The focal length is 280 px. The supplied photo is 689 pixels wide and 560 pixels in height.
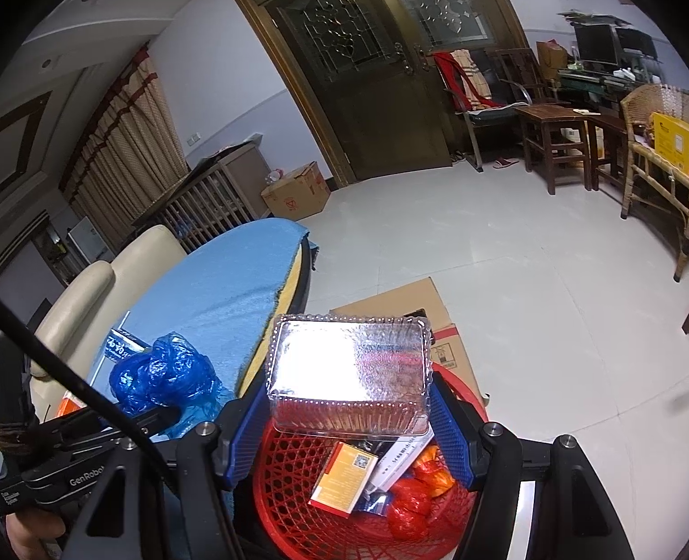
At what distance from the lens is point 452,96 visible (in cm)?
175.3

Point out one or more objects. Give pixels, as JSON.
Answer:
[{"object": "black handle", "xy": [50, 478]}]

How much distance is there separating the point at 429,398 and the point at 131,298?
1140 mm

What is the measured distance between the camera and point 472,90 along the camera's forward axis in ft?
5.427

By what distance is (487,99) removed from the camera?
1648 mm

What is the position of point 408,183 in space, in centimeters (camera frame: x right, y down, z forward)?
(52.2, -79.6, 212.3)

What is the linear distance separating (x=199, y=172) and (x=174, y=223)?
653 mm

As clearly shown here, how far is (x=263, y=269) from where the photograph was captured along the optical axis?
47.8 cm

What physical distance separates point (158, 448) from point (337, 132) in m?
2.687

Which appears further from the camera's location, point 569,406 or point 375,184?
point 375,184

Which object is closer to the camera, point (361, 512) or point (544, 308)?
point (361, 512)

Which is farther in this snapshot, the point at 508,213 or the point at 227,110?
the point at 227,110

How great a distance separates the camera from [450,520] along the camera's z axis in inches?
7.10

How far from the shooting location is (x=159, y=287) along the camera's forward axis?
78.2 centimetres

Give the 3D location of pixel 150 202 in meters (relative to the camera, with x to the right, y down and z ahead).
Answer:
(-2.489, -1.044, 2.808)

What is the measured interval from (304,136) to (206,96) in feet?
3.805

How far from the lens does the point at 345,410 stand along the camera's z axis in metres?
0.102

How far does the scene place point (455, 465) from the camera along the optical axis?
0.069 metres
